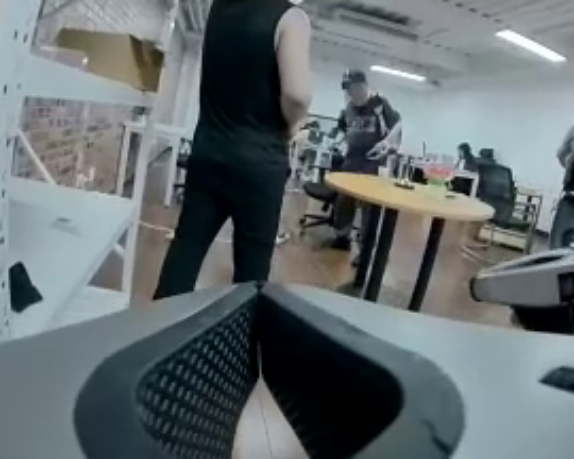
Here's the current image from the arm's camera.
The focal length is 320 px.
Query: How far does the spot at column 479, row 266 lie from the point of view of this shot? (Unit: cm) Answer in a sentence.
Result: The distance between the lens and the spot at column 479, row 266 is 298.1 centimetres.
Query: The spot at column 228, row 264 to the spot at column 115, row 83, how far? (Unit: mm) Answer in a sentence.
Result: The straight-line distance between the spot at column 228, row 264 and the spot at column 115, row 83 is 1739 millimetres.
